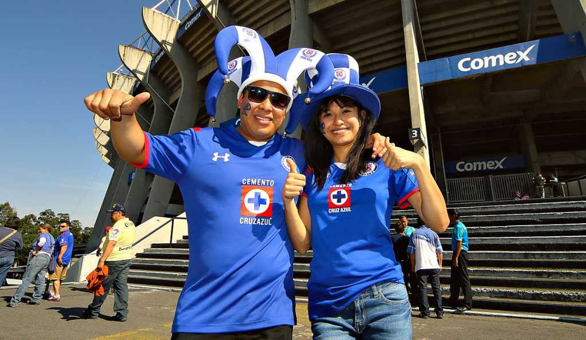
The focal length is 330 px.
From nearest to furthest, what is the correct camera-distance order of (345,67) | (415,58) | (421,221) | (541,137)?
1. (345,67)
2. (421,221)
3. (415,58)
4. (541,137)

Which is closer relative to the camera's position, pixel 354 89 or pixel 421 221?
pixel 354 89

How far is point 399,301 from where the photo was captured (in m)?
1.43

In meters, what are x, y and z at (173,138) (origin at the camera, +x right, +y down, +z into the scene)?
(-0.63, -0.16, 1.72)

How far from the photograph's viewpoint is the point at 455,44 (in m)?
16.7

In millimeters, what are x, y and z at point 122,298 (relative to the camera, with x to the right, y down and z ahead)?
(-2741, 2069, 5254)

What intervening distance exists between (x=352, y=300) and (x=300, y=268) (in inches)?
266

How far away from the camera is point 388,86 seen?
14070mm

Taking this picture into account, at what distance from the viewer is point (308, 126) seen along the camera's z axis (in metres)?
1.96

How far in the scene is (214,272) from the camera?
58.6 inches

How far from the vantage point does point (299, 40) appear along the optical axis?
14938mm

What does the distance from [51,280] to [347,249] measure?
336 inches

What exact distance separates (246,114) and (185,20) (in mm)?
22107

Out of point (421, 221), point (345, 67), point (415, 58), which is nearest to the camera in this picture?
point (345, 67)

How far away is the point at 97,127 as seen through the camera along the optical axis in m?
40.2

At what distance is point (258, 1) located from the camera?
17.2m

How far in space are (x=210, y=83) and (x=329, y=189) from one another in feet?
3.36

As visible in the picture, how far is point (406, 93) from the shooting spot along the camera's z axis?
62.6 feet

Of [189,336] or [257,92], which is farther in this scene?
[257,92]

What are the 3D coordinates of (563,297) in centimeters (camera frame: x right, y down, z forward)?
(467, 220, 562)

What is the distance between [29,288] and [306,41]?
13.8 metres

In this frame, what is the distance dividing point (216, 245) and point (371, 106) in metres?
1.15
